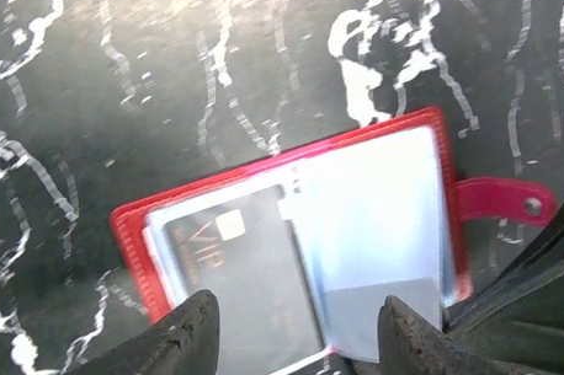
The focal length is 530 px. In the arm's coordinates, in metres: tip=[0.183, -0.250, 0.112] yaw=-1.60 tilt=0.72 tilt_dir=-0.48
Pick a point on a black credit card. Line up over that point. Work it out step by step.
Black credit card: at (232, 240)
Going straight down, the gripper lands at: (226, 239)
Offset right in the picture: about 0.002 m
Offset up in the picture: about 0.000 m
Picture right, in the arm's axes = (cos(yaw), sin(yaw)) = (cos(-1.60), sin(-1.60)) = (-0.029, -1.000)
Picture up, in the arm's axes = (-sin(yaw), cos(yaw)) = (1.000, -0.029)
Move = offset right * picture right + offset up * picture up = 0.002 * (-0.029, -1.000) + 0.000 * (1.000, -0.029) = (0.000, -0.002) m
Goal = tip + move = (0.183, -0.250) + (0.000, -0.002) = (0.183, -0.252) m
Distance to move = sqrt(0.000^2 + (-0.002)^2) = 0.002 m
Lined up before moving (within 0.02 m)? 0.002 < 0.02, so yes
